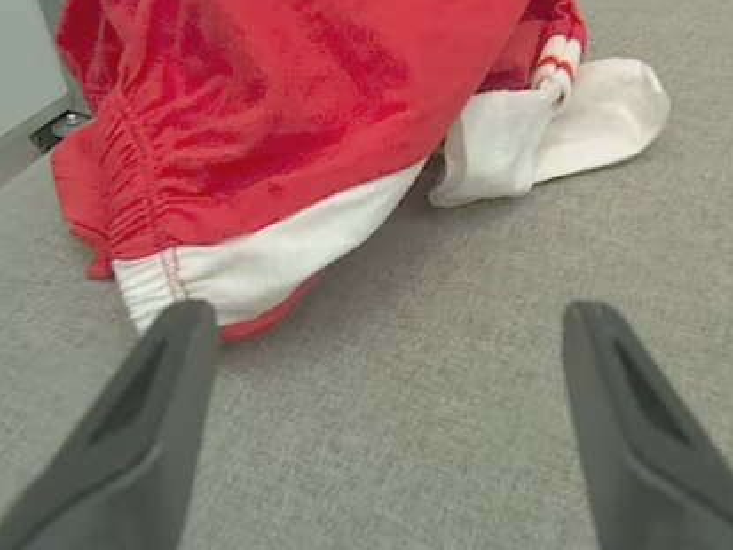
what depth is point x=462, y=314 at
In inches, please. About 9.1 inches.
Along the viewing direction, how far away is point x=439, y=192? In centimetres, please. About 25.6 centimetres.
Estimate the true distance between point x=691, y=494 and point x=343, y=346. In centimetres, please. About 15.0 centimetres.
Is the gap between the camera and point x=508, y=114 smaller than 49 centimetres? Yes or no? Yes.
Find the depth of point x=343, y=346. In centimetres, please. About 22.6 centimetres.
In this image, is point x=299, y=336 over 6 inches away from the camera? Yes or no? Yes.
